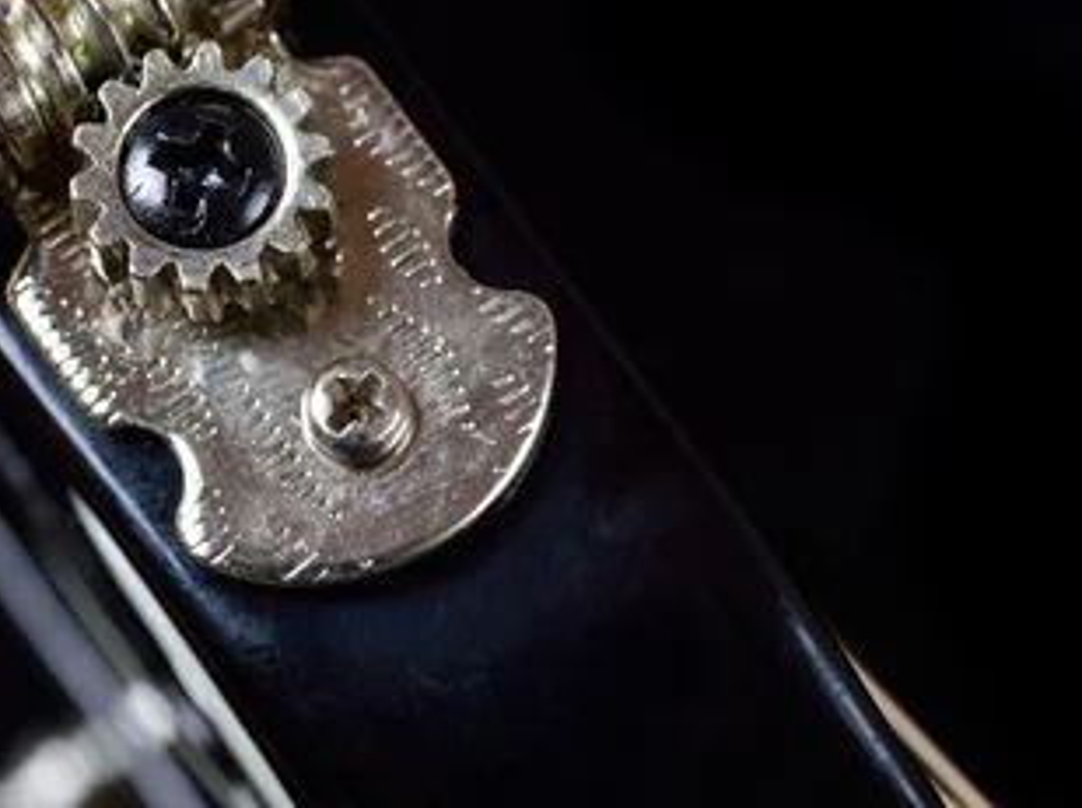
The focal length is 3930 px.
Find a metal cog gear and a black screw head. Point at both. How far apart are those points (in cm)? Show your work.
Metal cog gear: at (208, 190), depth ≈ 14.6 cm
Black screw head: at (201, 169), depth ≈ 14.6 cm
Offset across the image ≈ 0.1 cm
Depth offset = 14.6 - 14.6 = 0.0 cm
Straight-line distance = √(offset across the image² + depth offset²) = √(0.1² + 0.0²) = 0.1 cm
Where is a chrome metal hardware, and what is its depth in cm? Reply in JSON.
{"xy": [26, 57], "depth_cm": 14.6}
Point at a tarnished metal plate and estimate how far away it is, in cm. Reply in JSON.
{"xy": [285, 355], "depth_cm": 14.8}
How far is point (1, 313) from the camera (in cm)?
14.9
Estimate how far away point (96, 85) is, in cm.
14.7
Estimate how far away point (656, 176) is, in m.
0.181
